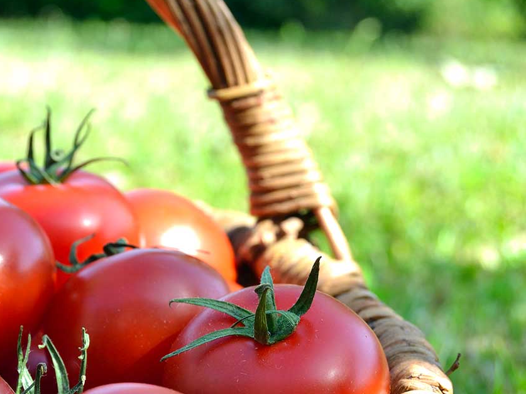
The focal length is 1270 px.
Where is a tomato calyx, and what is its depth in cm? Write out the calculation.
Position in the image: (263, 315)
Edges: (161, 359), (313, 296)
Size in pixels = √((313 − 161)² + (359 − 296)²) = 165 px
Real size ≈ 4.9 cm
Depth = focal length × real size / size in pixels = 1270 × 4.9 / 165 = 37.7 cm
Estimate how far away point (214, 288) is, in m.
0.429
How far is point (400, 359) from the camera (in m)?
0.431
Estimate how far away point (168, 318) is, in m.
0.414
